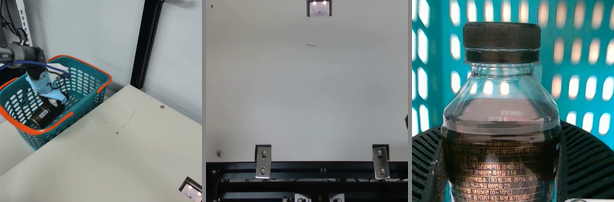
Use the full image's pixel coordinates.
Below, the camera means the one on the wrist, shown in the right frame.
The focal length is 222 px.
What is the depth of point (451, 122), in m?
0.103
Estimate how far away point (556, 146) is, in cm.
11.0
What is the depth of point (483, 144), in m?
0.097
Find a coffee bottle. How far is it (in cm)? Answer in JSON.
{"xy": [502, 166], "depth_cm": 9.9}
